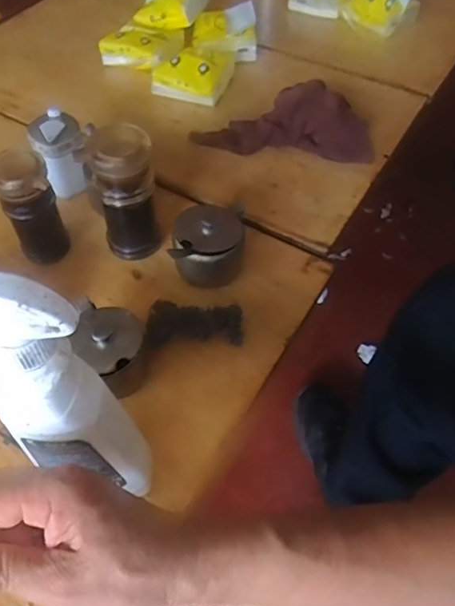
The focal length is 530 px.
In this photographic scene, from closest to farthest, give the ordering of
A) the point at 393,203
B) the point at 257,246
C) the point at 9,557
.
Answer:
the point at 9,557 → the point at 257,246 → the point at 393,203

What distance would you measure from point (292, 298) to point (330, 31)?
0.54m

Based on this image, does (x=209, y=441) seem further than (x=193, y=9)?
No

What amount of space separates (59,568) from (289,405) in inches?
28.67

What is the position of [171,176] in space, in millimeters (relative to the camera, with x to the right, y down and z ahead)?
(-71, -160, 659)

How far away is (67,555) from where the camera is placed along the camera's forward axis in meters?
0.26

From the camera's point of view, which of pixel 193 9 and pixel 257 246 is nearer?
pixel 257 246

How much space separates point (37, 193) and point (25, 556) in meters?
0.33

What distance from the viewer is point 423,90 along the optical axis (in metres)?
0.75

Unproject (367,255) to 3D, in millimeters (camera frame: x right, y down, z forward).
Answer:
(314, -108, 1194)

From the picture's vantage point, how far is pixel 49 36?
0.82 m

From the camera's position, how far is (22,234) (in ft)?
1.78

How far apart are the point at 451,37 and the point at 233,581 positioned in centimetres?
84.0

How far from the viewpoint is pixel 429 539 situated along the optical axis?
0.999ft

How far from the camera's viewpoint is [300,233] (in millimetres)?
602

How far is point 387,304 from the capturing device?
112.2 centimetres

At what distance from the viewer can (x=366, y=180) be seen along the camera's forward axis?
2.130 ft

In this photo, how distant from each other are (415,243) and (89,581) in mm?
1104

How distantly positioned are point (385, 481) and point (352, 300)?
0.52m

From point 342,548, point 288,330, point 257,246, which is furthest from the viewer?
point 257,246

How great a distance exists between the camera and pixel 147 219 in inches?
22.02

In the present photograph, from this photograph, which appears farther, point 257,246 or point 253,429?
point 253,429

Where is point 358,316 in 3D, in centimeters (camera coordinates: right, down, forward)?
(27.2, 2.8, 110.4)
